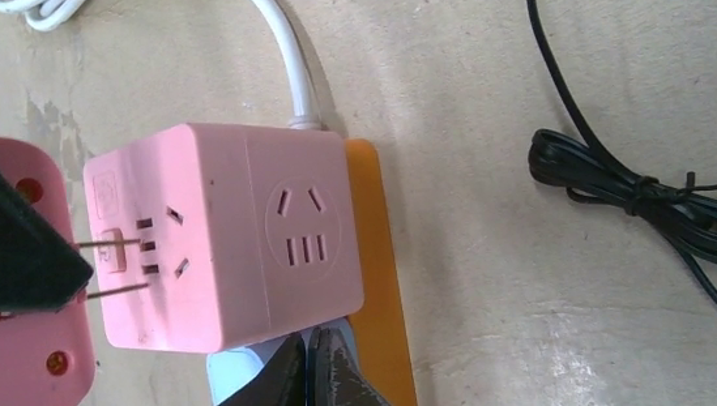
**Camera distance of the surface at (x=630, y=54) (millimeters)?**
approx. 160 mm

**Who is nearer to the camera, the surface at (x=149, y=367) or the surface at (x=336, y=58)?**
the surface at (x=336, y=58)

**How far away does the surface at (x=470, y=281) sit from the point where this was shot (millimeters)?**
approx. 194 mm

**Tell me the distance between the camera and the surface at (x=490, y=371). [millimeters]**
approx. 192 mm

**Check whether the distance from the camera to the surface at (x=183, y=289) is below 300 mm. Yes or no?**
yes

**Work out how far the surface at (x=255, y=46) is from the camera's viewpoint. [millimeters]**
approx. 248 mm

**Give an estimate of the distance between the surface at (x=183, y=289) and the surface at (x=255, y=46). [millimeters]**
approx. 139 mm

